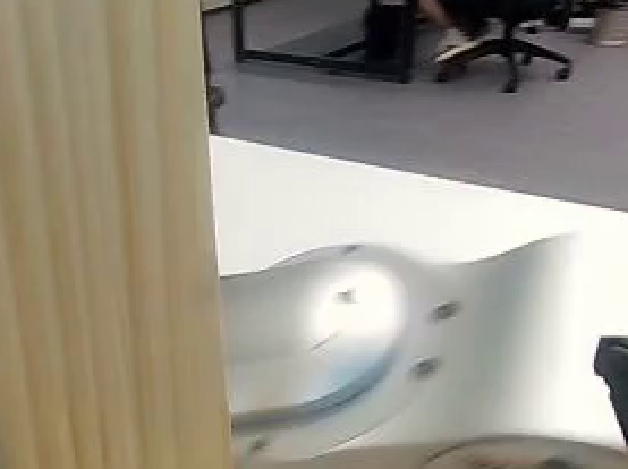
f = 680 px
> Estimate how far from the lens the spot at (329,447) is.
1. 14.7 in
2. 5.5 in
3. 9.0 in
2
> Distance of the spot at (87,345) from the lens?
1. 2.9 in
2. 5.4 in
1
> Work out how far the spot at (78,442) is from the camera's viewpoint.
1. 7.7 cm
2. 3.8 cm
1
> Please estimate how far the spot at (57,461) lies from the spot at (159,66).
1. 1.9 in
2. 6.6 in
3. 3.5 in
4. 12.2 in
1
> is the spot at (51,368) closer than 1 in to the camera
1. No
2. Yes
1
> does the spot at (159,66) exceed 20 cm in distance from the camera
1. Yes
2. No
2
